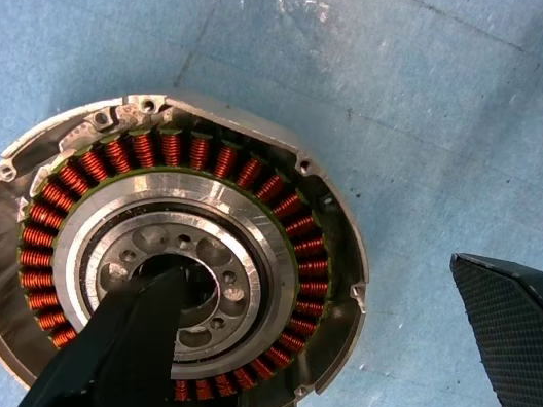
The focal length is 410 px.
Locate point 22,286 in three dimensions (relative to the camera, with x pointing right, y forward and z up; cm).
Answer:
(-6.5, 10.6, -2.2)

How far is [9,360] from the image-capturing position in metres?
0.107

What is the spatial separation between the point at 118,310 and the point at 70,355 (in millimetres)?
12

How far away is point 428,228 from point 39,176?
0.109m

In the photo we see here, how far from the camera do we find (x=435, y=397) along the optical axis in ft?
0.491

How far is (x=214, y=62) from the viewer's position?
0.113m

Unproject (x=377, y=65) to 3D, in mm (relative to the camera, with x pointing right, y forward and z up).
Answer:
(29, 110, 37)

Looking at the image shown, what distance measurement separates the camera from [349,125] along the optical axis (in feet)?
0.380

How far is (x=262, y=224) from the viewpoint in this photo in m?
0.094

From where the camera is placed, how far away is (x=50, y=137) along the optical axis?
91 millimetres

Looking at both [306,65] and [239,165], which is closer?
[239,165]

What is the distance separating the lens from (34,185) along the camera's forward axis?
93 millimetres

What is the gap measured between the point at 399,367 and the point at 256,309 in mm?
74

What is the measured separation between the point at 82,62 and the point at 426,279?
12.3 centimetres

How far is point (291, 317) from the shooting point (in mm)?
104

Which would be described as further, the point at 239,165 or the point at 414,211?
the point at 414,211

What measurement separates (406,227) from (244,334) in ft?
0.199

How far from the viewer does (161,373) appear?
8.2cm

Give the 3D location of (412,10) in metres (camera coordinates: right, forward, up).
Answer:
(0.037, 0.106, 0.050)

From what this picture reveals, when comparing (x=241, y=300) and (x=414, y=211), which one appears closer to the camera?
(x=241, y=300)

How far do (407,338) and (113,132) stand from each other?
4.59 inches
